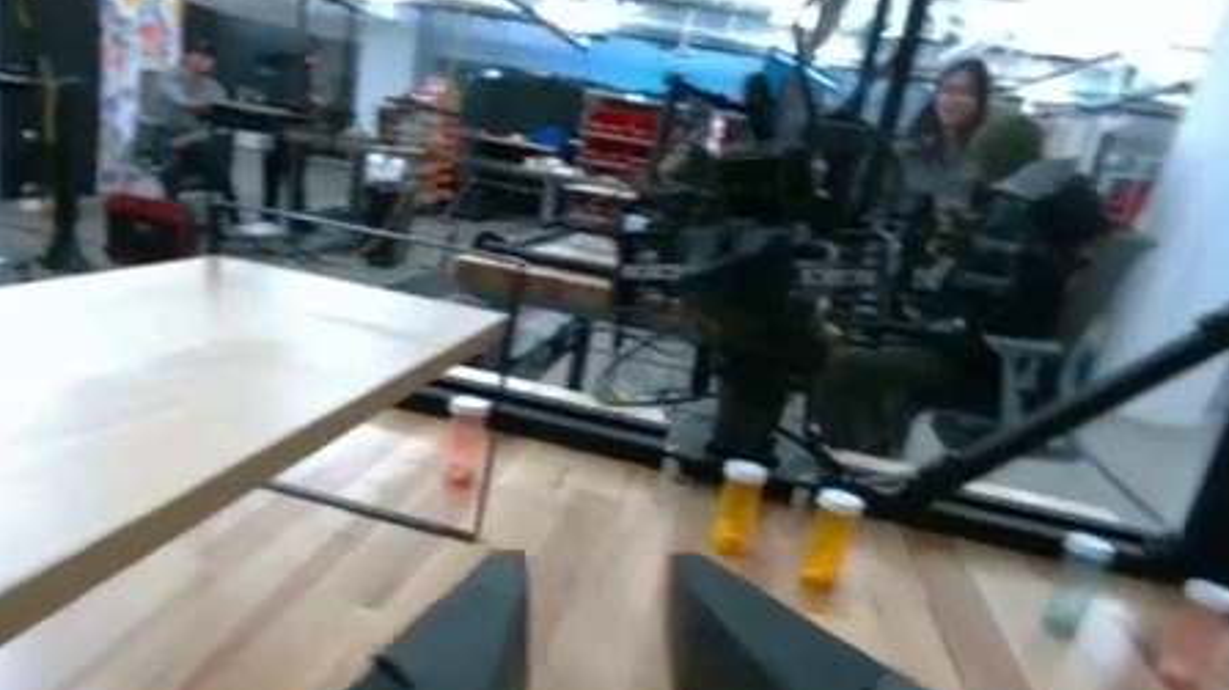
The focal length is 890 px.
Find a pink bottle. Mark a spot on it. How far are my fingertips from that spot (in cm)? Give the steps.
Where the fingertips would meet: at (612, 597), depth ≈ 11.0 cm
Pink bottle: at (466, 432), depth ≈ 65.5 cm
Forward = object depth − fingertip depth = 65.5 − 11.0 = 54.5 cm
Right of the fingertips ≈ -5.7 cm
Down from the fingertips ≈ -2.6 cm
Straight-line distance = √(forward² + right² + down²) = √(54.5² + (-5.7)² + (-2.6)²) = 54.9 cm
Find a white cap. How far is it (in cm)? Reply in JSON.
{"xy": [1205, 595], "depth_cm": 52.4}
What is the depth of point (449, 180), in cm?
431.3
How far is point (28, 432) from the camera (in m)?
0.26
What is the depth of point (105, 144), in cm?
465.2
